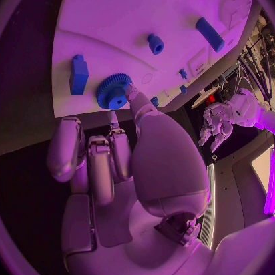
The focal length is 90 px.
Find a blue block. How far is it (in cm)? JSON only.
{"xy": [79, 74], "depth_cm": 5.8}
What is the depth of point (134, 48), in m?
0.08
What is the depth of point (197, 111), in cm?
230.8
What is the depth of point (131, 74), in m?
0.13
